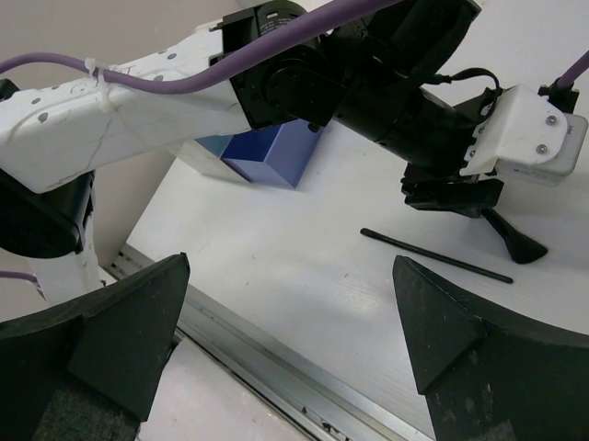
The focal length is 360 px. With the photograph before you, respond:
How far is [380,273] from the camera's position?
16.36 inches

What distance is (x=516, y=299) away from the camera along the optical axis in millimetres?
327

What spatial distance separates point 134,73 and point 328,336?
0.326 meters

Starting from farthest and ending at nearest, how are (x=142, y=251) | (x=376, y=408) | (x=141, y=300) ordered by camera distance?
1. (x=142, y=251)
2. (x=376, y=408)
3. (x=141, y=300)

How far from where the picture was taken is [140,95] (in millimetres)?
232

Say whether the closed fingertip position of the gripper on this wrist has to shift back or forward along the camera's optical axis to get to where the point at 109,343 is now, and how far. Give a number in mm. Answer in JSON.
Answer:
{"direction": "back", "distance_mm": 58}

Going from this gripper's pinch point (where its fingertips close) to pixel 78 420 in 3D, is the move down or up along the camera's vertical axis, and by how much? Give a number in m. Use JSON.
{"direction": "down", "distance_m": 0.026}

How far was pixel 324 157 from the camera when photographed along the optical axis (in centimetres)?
55.6

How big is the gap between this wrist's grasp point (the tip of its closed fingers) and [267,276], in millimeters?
371

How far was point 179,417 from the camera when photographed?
477 mm

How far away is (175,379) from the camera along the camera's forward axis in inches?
20.12

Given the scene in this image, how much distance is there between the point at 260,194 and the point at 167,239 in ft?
0.767

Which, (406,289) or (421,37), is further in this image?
(421,37)

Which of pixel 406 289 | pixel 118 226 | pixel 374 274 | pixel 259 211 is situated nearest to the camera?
pixel 406 289

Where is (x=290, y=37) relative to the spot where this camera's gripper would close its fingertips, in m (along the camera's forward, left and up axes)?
(0.016, 0.000, 0.102)

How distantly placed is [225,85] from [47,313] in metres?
0.175

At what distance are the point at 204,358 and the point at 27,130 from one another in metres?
0.367

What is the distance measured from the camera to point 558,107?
22.4 centimetres

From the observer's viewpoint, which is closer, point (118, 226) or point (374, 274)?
point (374, 274)

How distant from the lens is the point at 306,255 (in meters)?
0.489

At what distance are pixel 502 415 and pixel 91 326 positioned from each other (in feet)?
0.296

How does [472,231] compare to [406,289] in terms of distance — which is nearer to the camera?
[406,289]

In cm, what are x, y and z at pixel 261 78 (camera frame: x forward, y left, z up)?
(22.5, 2.6, 8.7)

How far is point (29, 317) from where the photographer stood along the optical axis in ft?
0.275

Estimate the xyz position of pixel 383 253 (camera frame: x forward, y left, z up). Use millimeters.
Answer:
(425, -95, -41)

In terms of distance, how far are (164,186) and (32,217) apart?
1.770ft

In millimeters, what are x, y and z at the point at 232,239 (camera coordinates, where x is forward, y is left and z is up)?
(591, 115, -35)
